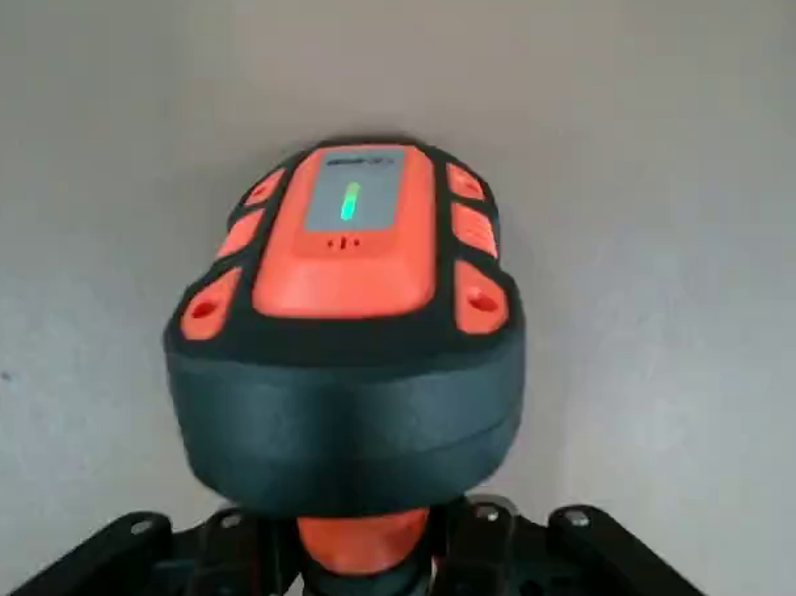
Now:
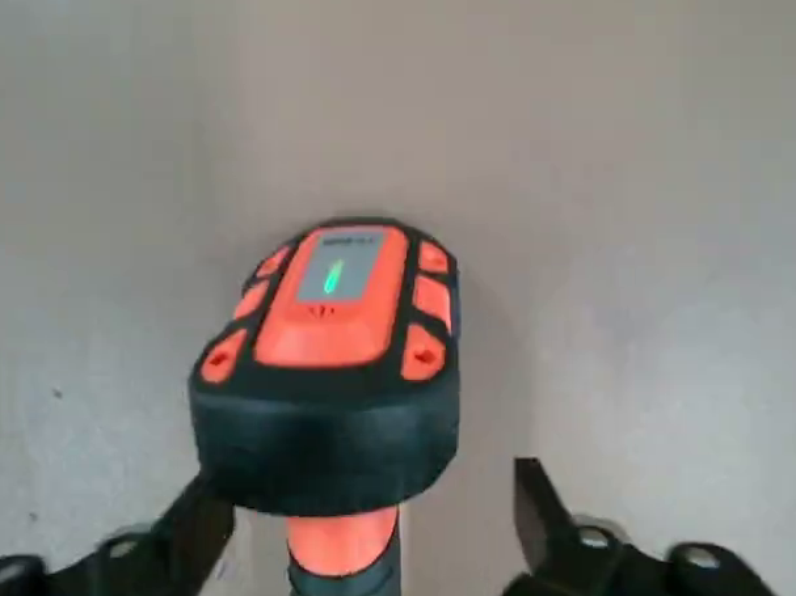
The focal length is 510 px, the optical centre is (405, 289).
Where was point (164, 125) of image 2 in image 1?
[131, 25]
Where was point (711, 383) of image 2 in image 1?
[773, 375]
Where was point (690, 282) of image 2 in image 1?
[768, 262]
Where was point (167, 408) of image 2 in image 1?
[141, 385]
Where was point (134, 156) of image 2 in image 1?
[90, 66]
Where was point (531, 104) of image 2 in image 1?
[612, 31]
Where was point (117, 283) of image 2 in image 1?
[73, 233]
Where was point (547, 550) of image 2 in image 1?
on the gripper
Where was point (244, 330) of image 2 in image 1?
moved
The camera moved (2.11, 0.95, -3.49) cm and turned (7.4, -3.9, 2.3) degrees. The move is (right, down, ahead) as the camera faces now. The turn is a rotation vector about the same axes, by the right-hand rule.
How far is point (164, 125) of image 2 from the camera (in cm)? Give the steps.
Same point in image 1: (131, 25)
Lens distortion: small
Without the rotation = (131, 25) rotated by (-7.4, 3.9, -2.3) degrees = (179, 120)
Disparity in x = 179 - 164 = 15 px
Pixels from centre = 179 - 405 = -226 px
Depth = (focal length * move right - pixels from centre * move ahead) / disparity = (510 * 2.11 - (-226) * (-3.49)) / 15 = (1076.1 - 788.74) / 15 = 287.36 / 15 = 19.2 cm
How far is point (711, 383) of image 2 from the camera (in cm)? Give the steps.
Same point in image 1: (773, 375)
Lens distortion: small
Without the rotation = (773, 375) rotated by (-7.4, 3.9, -2.3) degrees = (846, 434)
Disparity in x = 846 - 711 = 135 px
Pixels from centre = 846 - 405 = 441 px
Depth = (focal length * move right - pixels from centre * move ahead) / disparity = (510 * 2.11 - 441 * (-3.49)) / 135 = (1076.1 - (-1539.09)) / 135 = 2615.19 / 135 = 19.4 cm
